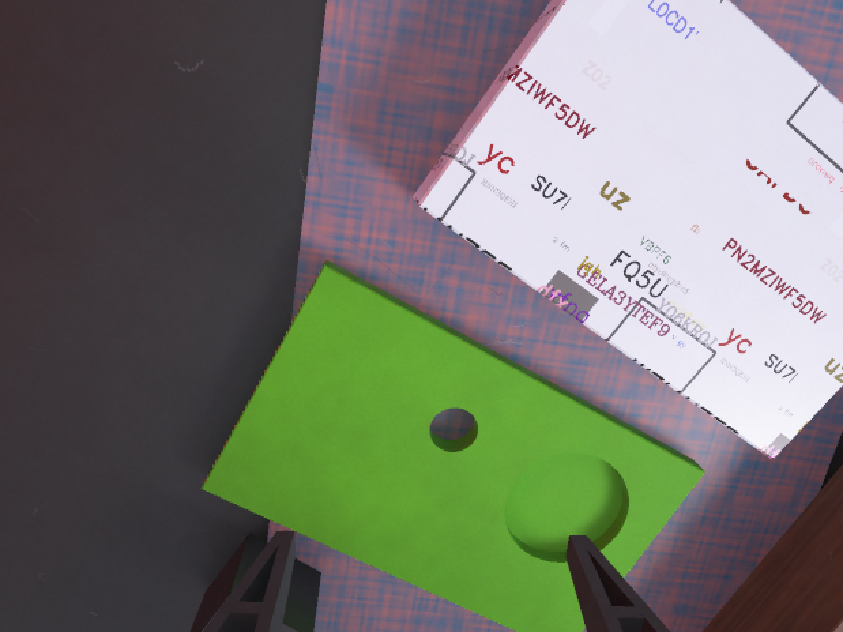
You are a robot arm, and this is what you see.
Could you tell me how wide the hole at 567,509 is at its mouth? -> 0.045 metres.
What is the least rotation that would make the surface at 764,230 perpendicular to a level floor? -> 90 degrees.
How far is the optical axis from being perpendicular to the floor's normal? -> 73 degrees.
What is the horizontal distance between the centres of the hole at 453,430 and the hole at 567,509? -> 0.052 metres.
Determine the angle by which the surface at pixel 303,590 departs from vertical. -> 0 degrees.
